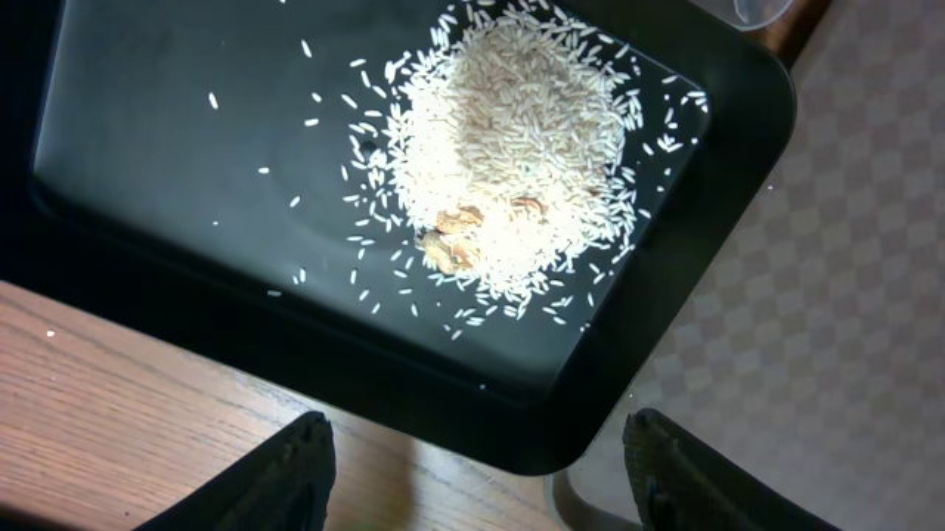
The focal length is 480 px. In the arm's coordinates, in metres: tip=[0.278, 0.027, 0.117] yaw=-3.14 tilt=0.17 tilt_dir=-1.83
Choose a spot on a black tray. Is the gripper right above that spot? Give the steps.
Black tray: at (507, 393)
Spot straight below the gripper: (462, 262)
Error right in the picture ≈ 0.023 m
Error up in the picture ≈ -0.069 m
Picture right, in the arm's axes = (cos(yaw), sin(yaw)) = (cos(-3.14), sin(-3.14)) = (-1.000, -0.002)
Picture up, in the arm's axes = (-sin(yaw), cos(yaw)) = (0.002, -1.000)
Move = error right · picture right + error up · picture up = 0.023 · (-1.000, -0.002) + (-0.069) · (0.002, -1.000) = (-0.023, 0.069) m
New position = tip + move = (0.278, 0.027) + (-0.023, 0.069) = (0.255, 0.096) m
Length of the move = √((-0.023)² + 0.069²) = 0.073 m
Lined up (within 0.02 m)? 0.073 ≥ 0.02, so no
